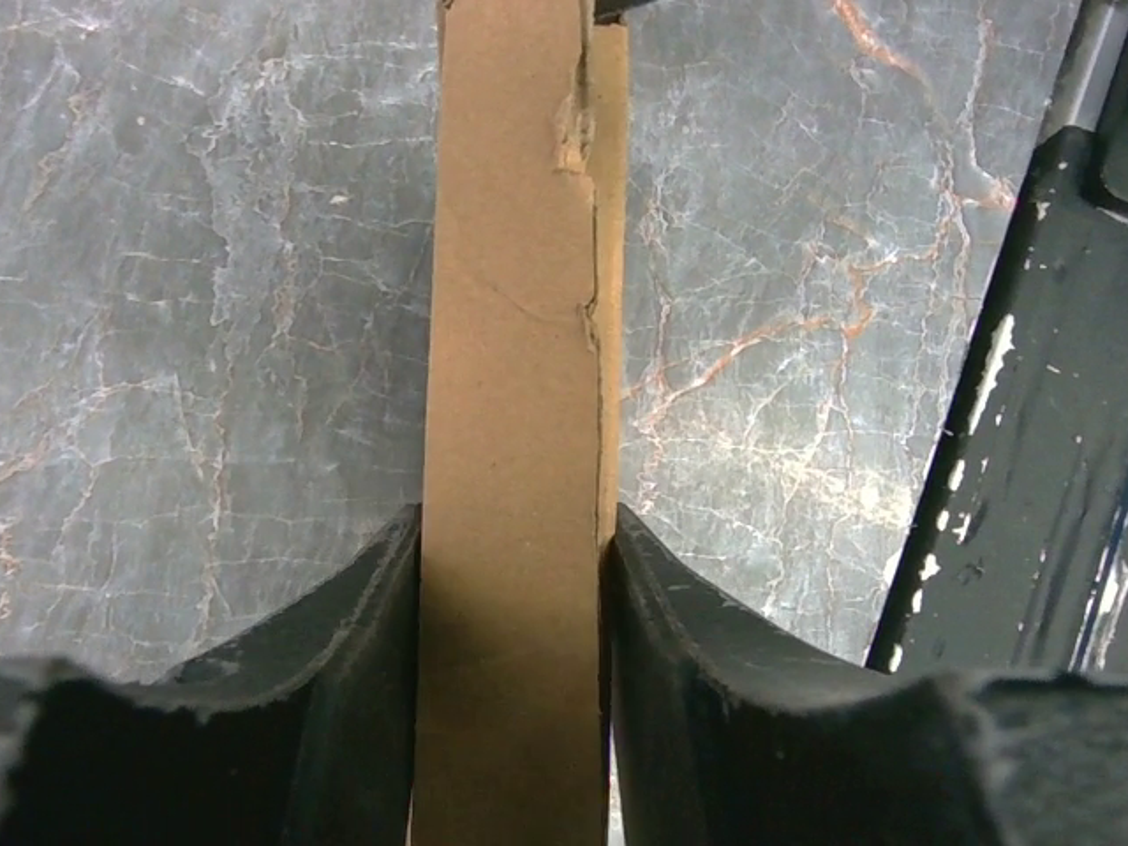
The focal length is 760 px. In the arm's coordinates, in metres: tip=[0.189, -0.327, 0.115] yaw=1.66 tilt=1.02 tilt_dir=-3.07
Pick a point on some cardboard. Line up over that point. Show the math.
Cardboard: at (531, 194)
Going straight down, the gripper lands at: (514, 520)
Offset right in the picture ≈ 0.002 m
Offset up in the picture ≈ 0.047 m
Picture right, in the arm's axes = (cos(yaw), sin(yaw)) = (cos(1.66), sin(1.66)) = (-0.089, 0.996)
Picture up, in the arm's axes = (-sin(yaw), cos(yaw)) = (-0.996, -0.089)
Move = offset right × picture right + offset up × picture up = 0.002 × (-0.089, 0.996) + 0.047 × (-0.996, -0.089) = (-0.047, -0.002) m
Target = tip + move = (0.189, -0.327) + (-0.047, -0.002) = (0.142, -0.329) m
Distance to move = √((-0.047)² + (-0.002)²) = 0.047 m
Already lined up (within 0.02 m)? 0.047 ≥ 0.02, so no
